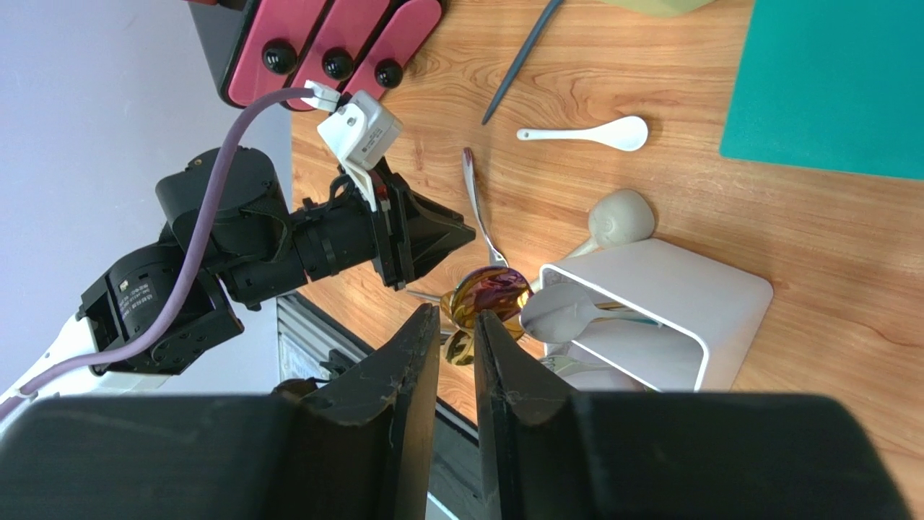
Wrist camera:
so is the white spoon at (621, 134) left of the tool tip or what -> no
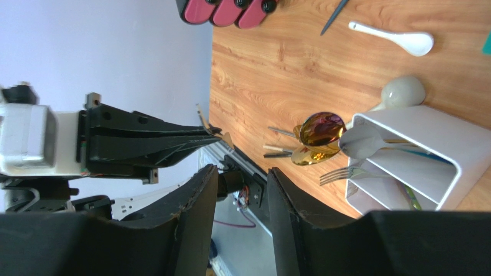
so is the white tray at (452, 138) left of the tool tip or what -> no
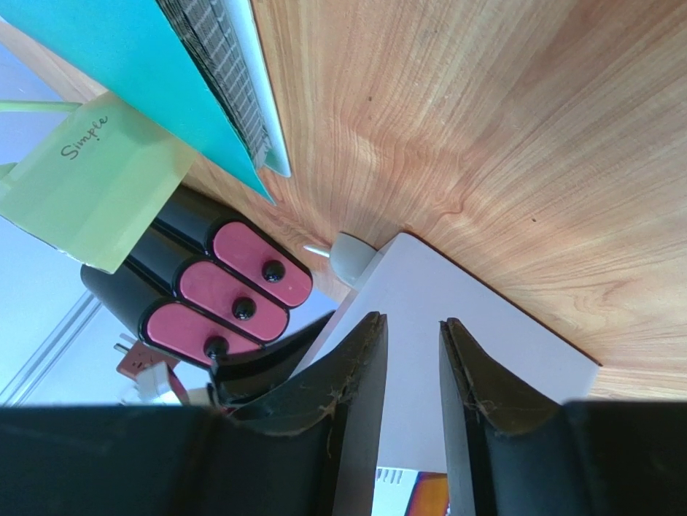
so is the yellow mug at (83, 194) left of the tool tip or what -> yes
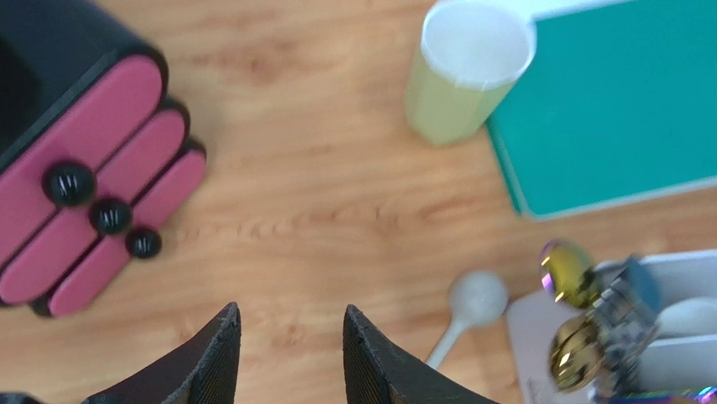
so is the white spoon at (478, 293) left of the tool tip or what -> no
